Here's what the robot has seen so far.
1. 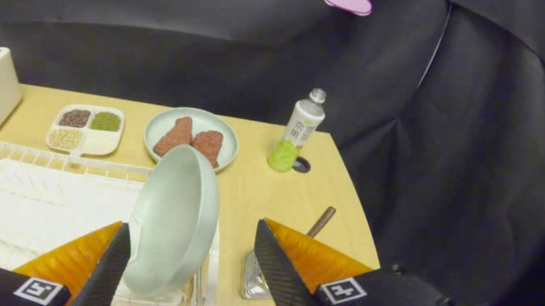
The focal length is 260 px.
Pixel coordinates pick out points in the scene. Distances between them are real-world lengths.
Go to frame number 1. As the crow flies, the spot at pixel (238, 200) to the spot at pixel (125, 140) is 26.8 cm.
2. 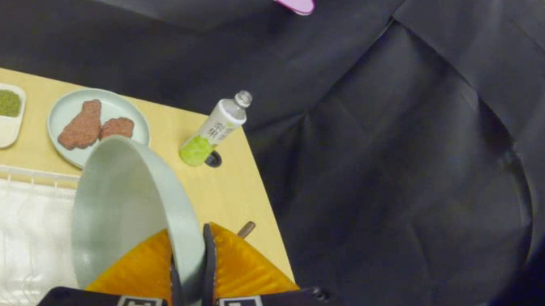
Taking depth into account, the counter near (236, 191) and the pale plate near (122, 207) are 36.9 cm apart.
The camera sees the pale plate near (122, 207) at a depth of 20.0 cm.
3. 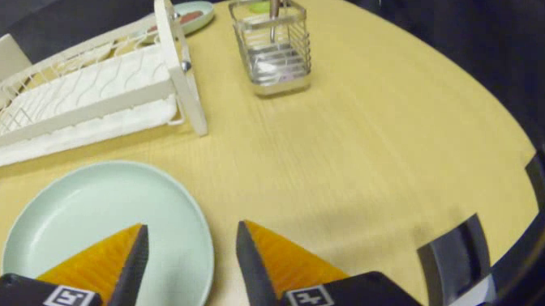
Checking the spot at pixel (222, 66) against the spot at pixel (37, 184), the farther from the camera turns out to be the spot at pixel (222, 66).
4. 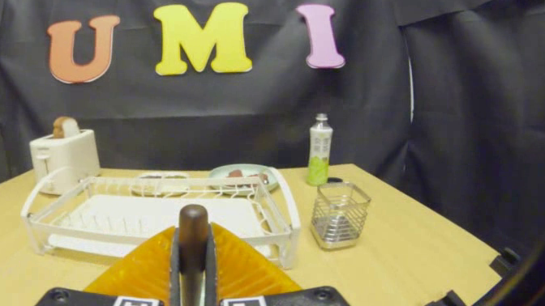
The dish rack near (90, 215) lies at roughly 38.7 cm from the camera.
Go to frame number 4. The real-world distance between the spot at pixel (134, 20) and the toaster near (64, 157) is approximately 63.3 cm.
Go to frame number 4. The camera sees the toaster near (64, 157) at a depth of 45.5 cm.
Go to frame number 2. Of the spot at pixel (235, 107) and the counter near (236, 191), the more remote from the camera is the counter near (236, 191).
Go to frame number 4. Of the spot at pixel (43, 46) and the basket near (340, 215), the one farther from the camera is the spot at pixel (43, 46).
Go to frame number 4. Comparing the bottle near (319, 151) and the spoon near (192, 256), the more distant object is the bottle.
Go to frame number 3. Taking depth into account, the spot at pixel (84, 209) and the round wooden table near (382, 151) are 27.4 cm apart.
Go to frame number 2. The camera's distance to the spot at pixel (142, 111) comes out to 53.3 cm.
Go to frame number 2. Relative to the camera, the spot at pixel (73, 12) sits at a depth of 35.0 cm.
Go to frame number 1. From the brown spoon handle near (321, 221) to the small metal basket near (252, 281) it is 13.9 cm.
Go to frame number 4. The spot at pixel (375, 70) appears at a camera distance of 97.2 cm.
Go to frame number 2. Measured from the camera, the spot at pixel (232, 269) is 10.3 cm away.
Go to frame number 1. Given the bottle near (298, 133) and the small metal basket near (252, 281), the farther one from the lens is the bottle.
